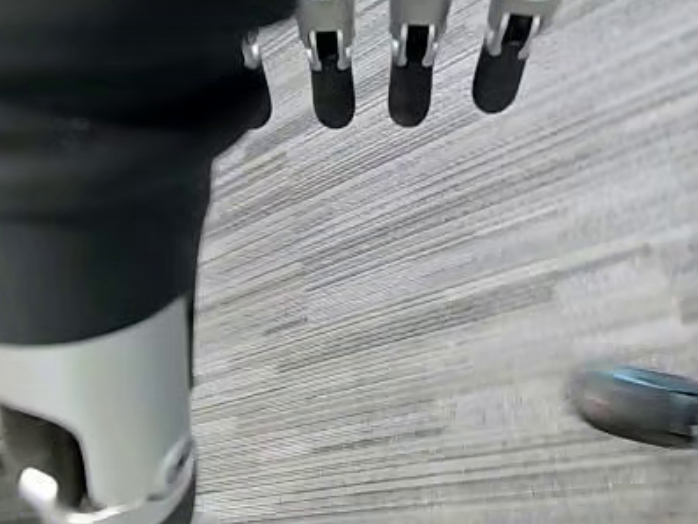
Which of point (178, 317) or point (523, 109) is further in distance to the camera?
point (523, 109)

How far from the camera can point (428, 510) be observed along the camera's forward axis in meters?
0.651

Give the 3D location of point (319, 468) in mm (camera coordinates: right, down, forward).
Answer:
(-39, 266, 726)

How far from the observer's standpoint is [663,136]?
56.6 cm

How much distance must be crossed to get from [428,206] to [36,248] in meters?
0.636

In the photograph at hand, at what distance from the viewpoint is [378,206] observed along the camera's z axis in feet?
2.355

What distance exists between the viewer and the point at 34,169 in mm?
55

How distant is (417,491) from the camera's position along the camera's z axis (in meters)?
0.657

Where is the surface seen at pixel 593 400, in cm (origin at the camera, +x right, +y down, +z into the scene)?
(23.9, 13.4, 57.0)

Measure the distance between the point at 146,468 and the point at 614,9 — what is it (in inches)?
26.31

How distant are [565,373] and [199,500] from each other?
0.552m

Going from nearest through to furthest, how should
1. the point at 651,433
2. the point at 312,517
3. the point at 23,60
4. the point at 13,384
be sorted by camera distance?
1. the point at 23,60
2. the point at 13,384
3. the point at 651,433
4. the point at 312,517

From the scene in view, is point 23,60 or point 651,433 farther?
point 651,433

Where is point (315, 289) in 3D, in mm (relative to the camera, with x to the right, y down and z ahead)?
(-45, 37, 758)

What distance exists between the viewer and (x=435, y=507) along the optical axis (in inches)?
25.43

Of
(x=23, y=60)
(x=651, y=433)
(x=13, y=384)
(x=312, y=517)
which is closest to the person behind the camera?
(x=23, y=60)

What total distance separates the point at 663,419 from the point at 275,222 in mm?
521

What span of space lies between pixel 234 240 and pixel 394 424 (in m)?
0.365

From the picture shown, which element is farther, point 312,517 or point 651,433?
point 312,517

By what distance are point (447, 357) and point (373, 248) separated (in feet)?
0.537

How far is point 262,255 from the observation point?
813 millimetres

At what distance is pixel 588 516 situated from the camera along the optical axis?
572mm

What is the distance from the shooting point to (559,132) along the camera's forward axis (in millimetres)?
614
